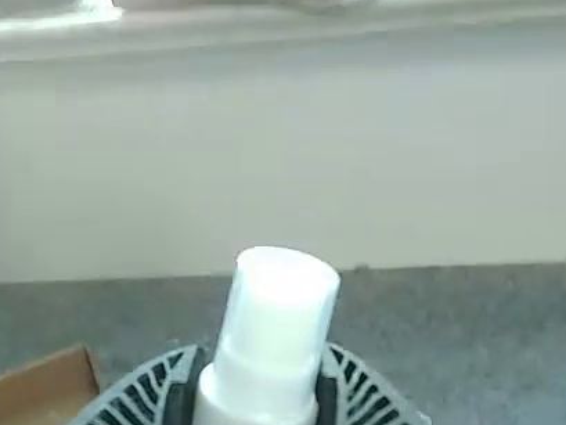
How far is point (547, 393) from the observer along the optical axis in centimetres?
47.1

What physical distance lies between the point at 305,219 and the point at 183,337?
15.9cm

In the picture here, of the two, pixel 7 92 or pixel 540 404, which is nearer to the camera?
pixel 540 404

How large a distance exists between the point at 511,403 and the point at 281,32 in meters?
0.327

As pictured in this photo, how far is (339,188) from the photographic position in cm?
57.6

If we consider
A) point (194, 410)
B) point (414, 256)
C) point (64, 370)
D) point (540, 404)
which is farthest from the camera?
point (414, 256)

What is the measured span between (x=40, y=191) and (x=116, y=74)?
0.154 m

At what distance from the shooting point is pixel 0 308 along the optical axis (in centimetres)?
63.0

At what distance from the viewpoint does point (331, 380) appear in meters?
0.114

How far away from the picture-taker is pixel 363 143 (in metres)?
0.550

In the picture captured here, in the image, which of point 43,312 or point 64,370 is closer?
point 64,370

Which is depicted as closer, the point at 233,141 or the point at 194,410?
the point at 194,410

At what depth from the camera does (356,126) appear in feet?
1.781

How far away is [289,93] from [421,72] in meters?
0.108

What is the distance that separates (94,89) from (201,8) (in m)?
0.136

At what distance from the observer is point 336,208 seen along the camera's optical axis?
588 millimetres

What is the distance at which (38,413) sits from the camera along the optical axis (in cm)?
50.5

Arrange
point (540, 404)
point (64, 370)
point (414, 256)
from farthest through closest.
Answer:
point (414, 256) → point (64, 370) → point (540, 404)

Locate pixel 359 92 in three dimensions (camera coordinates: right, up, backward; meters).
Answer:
(0.063, 0.100, -0.526)

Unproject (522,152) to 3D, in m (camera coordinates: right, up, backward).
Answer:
(0.205, 0.051, -0.543)

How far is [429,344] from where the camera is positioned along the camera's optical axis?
52.5 centimetres

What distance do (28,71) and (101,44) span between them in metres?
0.092

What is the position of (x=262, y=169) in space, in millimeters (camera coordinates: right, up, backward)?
(-19, 39, -572)
